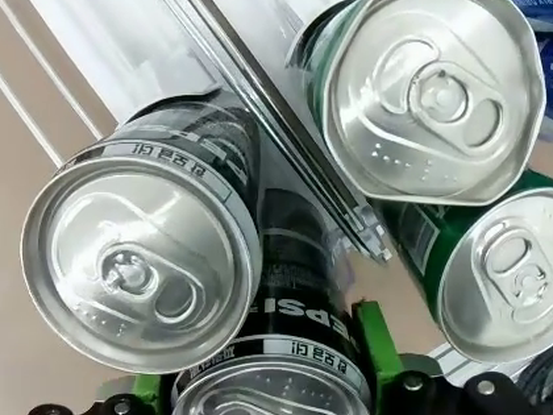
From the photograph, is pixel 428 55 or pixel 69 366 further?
pixel 69 366

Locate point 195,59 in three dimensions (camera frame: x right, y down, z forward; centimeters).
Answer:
(-3.9, -7.0, 21.7)

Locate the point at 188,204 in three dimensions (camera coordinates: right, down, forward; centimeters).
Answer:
(-1.8, 0.0, 9.6)

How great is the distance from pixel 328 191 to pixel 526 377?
0.397 m

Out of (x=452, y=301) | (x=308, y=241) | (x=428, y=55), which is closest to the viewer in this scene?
(x=428, y=55)

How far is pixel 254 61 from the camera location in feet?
0.716

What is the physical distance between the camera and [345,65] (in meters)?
0.092

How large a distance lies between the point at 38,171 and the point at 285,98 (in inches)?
5.53

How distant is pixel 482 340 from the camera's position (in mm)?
115

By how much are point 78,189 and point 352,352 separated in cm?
7.8

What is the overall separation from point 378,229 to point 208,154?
0.532 ft

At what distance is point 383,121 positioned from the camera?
3.72 inches

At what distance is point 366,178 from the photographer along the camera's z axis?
3.87 inches

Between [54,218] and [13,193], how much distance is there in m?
0.178

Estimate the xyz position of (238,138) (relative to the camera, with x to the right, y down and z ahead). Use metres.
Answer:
(-0.010, -0.019, 0.129)

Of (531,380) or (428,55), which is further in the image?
(531,380)

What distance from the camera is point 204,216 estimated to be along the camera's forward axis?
0.097 m

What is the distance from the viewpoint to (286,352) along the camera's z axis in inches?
4.19

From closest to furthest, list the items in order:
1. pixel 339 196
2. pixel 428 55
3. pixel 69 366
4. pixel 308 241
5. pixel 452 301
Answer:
pixel 428 55
pixel 452 301
pixel 308 241
pixel 339 196
pixel 69 366

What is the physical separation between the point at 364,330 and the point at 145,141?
0.078 meters

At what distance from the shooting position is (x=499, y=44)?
8.9cm

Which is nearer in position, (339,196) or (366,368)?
(366,368)

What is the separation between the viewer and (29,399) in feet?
0.980
